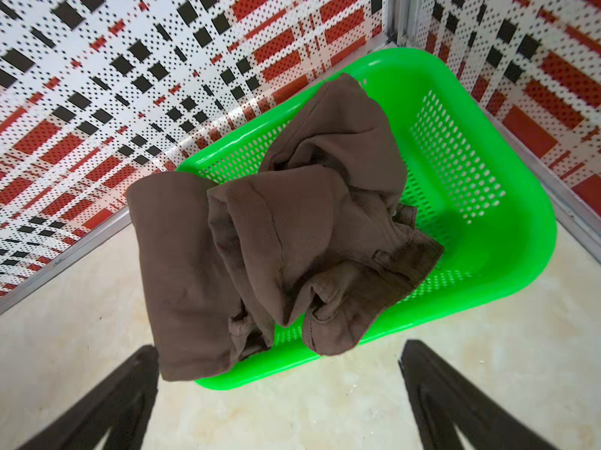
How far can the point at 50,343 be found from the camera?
17.25 inches

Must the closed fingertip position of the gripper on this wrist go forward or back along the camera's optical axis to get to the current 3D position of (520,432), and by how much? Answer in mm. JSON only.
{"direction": "back", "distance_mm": 32}

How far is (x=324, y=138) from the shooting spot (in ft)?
0.885

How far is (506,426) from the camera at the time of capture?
64mm

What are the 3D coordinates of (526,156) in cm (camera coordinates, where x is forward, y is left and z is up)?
(36.5, -29.8, 8.5)

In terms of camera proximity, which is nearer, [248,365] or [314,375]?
[248,365]

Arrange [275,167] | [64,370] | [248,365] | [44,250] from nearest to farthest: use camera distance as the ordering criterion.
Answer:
[248,365] → [275,167] → [64,370] → [44,250]

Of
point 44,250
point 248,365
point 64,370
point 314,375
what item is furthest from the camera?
point 44,250

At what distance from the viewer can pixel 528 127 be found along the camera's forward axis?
355mm

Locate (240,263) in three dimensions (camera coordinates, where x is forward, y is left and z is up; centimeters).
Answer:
(21.8, 5.3, -3.1)

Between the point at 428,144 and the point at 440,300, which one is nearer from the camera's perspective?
the point at 440,300

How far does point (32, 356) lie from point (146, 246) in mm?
428

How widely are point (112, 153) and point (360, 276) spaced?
0.444 m

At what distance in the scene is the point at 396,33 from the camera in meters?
0.450

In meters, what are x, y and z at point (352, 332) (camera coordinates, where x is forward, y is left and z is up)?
(0.222, -0.044, -0.086)

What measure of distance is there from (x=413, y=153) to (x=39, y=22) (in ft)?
1.534

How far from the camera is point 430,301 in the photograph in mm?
228

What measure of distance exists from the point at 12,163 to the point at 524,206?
63.0cm

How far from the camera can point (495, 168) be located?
0.249m

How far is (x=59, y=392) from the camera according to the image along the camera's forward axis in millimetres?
402

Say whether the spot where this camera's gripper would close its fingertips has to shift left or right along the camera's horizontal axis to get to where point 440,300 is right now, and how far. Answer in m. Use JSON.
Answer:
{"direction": "right", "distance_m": 0.125}

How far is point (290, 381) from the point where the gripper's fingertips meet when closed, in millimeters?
267

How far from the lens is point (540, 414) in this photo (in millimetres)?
265

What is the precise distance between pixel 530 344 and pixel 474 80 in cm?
32.6

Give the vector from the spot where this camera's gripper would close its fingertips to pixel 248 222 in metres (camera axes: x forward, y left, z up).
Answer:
(0.092, 0.031, 0.052)

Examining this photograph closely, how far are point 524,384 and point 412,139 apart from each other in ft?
0.910

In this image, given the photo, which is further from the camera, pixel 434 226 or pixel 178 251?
pixel 434 226
